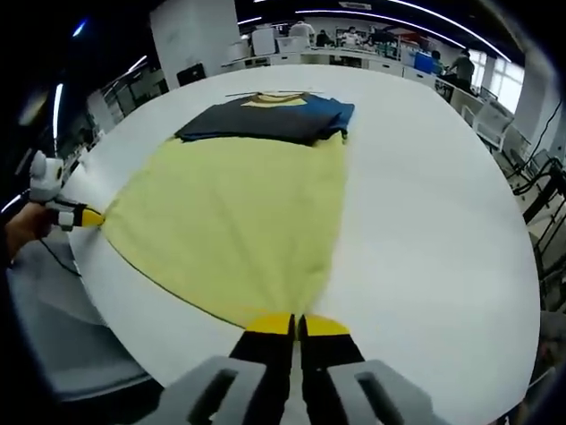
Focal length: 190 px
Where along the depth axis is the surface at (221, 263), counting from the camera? 14.4 cm
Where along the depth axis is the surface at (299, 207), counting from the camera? 16.9 cm
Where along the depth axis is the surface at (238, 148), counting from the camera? 25.0 cm
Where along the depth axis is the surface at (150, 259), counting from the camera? 15.4 cm
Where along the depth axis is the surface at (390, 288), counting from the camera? 11.3 cm
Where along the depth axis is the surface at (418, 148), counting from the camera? 21.8 cm
